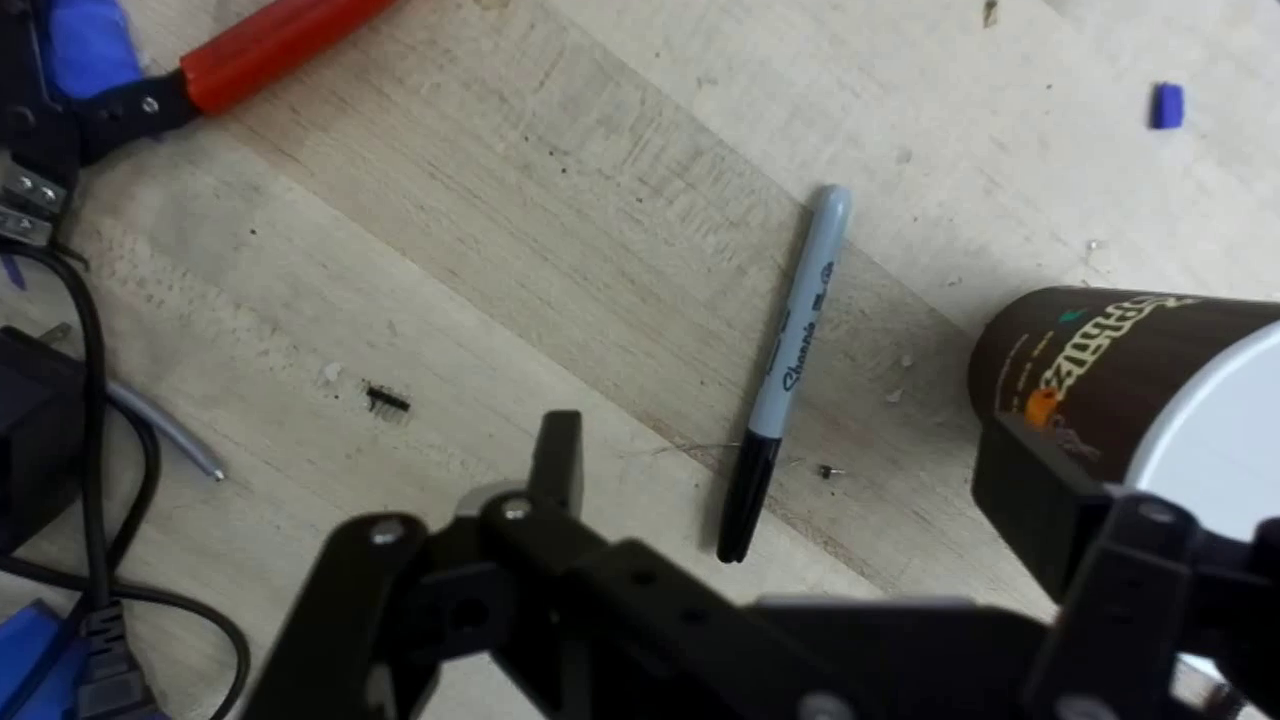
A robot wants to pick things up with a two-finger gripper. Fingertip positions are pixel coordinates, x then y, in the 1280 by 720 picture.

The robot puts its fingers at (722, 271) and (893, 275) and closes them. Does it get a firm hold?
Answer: No

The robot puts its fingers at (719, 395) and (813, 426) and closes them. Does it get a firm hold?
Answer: Yes

